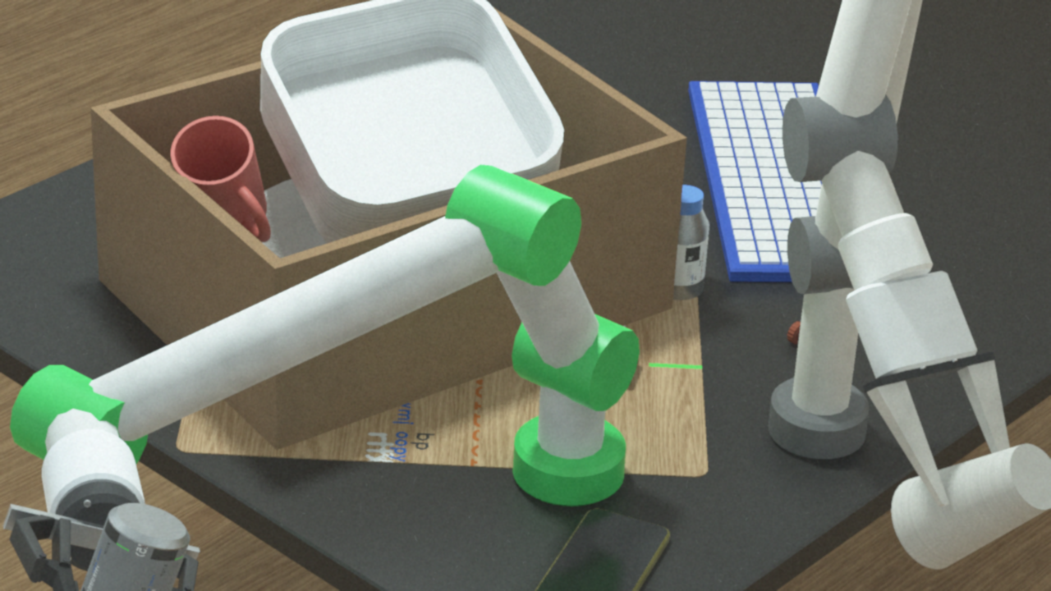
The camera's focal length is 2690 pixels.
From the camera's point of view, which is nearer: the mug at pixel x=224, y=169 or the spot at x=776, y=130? It looks like the mug at pixel x=224, y=169 is nearer.
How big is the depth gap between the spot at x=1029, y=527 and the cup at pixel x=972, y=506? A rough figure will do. That's about 1.4 metres.
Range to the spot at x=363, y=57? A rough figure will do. 2.3 metres from the camera.
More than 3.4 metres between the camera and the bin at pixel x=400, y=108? no
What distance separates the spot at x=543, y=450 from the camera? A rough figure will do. It's 2.1 metres away.
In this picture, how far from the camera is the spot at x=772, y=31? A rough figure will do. About 2.8 metres from the camera.
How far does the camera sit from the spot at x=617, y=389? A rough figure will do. Roughly 2.1 metres from the viewpoint.
